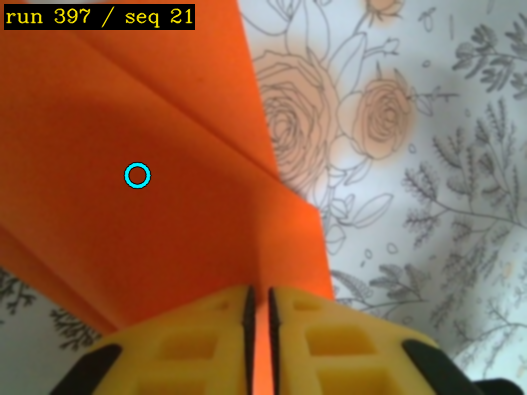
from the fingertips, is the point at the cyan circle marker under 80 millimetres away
yes
